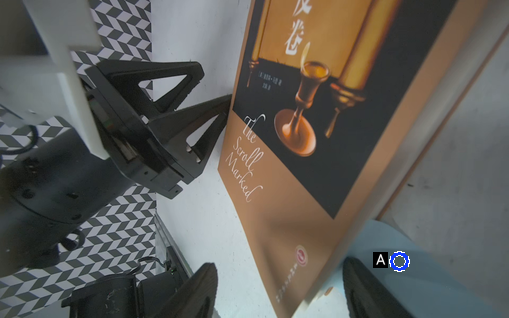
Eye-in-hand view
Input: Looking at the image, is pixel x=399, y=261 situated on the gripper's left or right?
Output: Right
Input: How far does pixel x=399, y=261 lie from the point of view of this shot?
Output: 0.079 meters
